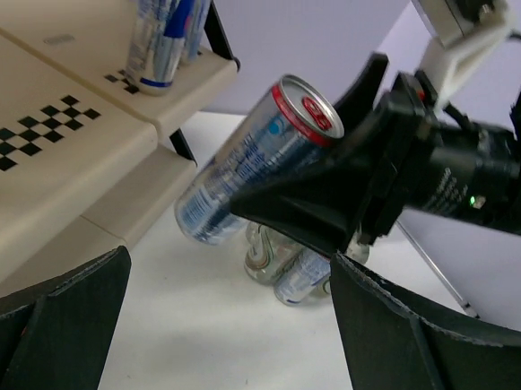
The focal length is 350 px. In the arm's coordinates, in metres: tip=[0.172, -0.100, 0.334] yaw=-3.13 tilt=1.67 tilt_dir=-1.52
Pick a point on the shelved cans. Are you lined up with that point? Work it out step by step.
Shelved cans: at (159, 44)
Going straight down, the gripper lands at: (169, 352)
Gap right in the image: about -0.074 m
Gap up in the image: about 0.271 m
Image right, in the arm's axes = (cos(yaw), sin(yaw)) = (cos(-3.13), sin(-3.13)) = (-1.000, -0.012)
Image up, in the arm's axes = (-sin(yaw), cos(yaw)) = (0.012, -1.000)
Move = gap right * image right + gap up * image up = -0.074 * (-1.000, -0.012) + 0.271 * (0.012, -1.000) = (0.077, -0.270) m
New position = tip + move = (0.172, -0.100) + (0.077, -0.270) = (0.249, -0.370) m
Length of the move = sqrt(0.077^2 + (-0.270)^2) = 0.281 m
Lined up (within 0.02 m)? 0.281 >= 0.02, so no
